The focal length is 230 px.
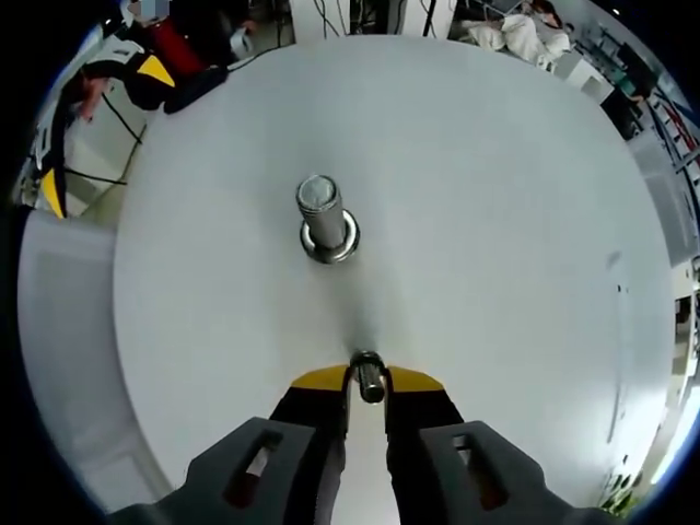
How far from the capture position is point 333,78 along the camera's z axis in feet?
0.66

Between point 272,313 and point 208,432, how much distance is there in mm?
126

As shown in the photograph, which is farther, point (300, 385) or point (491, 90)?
point (491, 90)

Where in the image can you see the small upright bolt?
[369,374]

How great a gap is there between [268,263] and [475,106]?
10.68 inches

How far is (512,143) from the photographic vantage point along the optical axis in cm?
18.3

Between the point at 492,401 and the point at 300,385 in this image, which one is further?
the point at 492,401

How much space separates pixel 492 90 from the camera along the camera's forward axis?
207mm

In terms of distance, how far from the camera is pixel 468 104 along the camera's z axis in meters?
0.19

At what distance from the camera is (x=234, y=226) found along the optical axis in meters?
0.16

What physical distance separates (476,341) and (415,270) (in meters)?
0.07

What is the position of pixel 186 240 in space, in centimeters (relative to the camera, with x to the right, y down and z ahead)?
(-14.7, -2.3, 15.7)

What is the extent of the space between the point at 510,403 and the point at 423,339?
0.10 metres

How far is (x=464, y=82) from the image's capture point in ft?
0.68

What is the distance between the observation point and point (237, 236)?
15.8 cm

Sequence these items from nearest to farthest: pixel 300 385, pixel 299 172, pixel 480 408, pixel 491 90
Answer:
1. pixel 300 385
2. pixel 480 408
3. pixel 299 172
4. pixel 491 90

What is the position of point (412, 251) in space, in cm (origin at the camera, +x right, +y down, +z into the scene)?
(3.7, -1.1, 15.6)

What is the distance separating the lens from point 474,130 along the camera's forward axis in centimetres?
18.4
